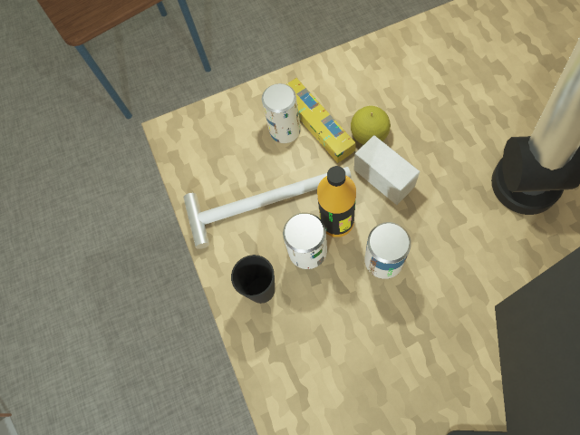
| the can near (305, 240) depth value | 85 cm |
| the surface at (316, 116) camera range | 103 cm |
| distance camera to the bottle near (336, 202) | 82 cm |
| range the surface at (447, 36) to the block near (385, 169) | 41 cm |
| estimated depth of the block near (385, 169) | 93 cm |
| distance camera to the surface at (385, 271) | 87 cm |
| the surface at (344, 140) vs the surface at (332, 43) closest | the surface at (344, 140) |
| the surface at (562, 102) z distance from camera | 72 cm |
